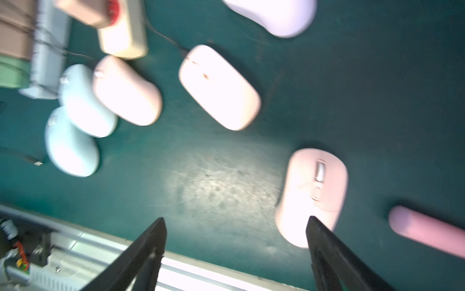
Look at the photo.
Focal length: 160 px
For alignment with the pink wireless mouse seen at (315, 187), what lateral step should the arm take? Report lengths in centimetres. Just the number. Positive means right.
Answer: 8.6
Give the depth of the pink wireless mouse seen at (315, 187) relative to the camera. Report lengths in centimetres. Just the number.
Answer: 16.9
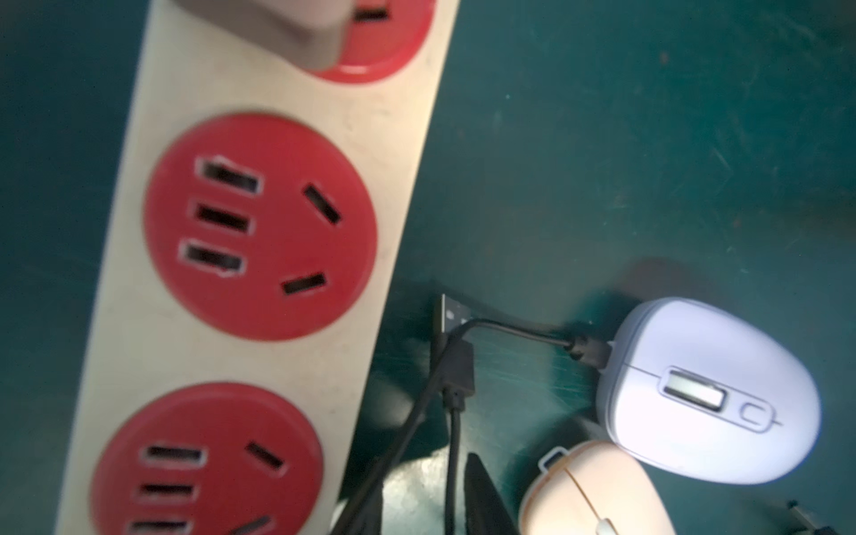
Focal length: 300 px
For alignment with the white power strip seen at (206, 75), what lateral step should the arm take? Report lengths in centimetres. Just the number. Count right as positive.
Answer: -3.6
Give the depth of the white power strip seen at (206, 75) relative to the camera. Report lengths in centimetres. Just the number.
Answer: 5.0
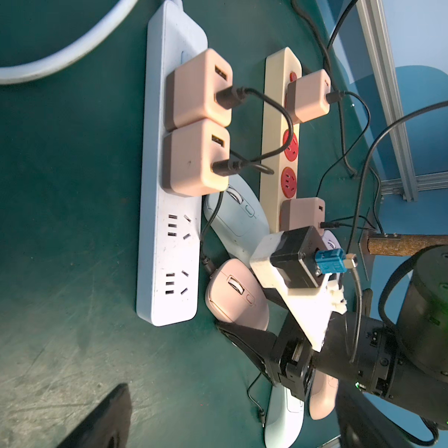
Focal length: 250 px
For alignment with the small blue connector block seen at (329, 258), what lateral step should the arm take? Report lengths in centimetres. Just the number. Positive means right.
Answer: 6.2
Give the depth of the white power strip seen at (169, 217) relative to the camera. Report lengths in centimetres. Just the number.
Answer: 19.1
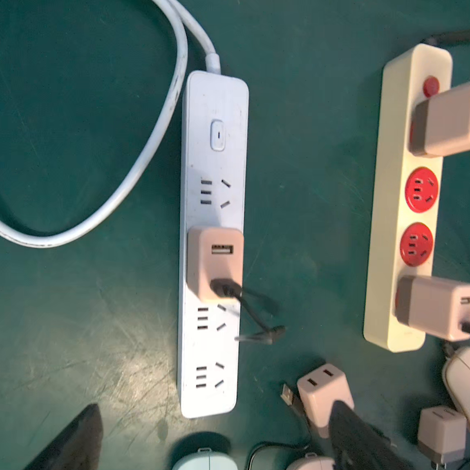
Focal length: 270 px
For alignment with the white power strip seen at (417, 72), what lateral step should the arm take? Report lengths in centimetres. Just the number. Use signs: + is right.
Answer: 16.6
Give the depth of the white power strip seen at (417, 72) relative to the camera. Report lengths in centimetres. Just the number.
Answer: 22.4
